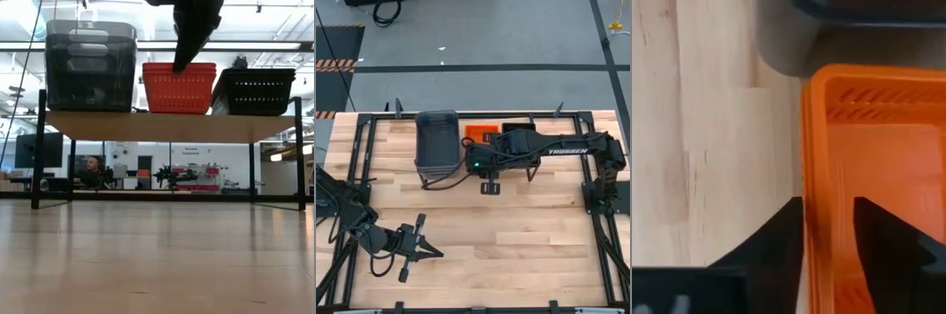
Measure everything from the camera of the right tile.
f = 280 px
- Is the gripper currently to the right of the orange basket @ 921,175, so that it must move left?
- no
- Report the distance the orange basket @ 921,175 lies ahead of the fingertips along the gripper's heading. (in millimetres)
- 77 mm
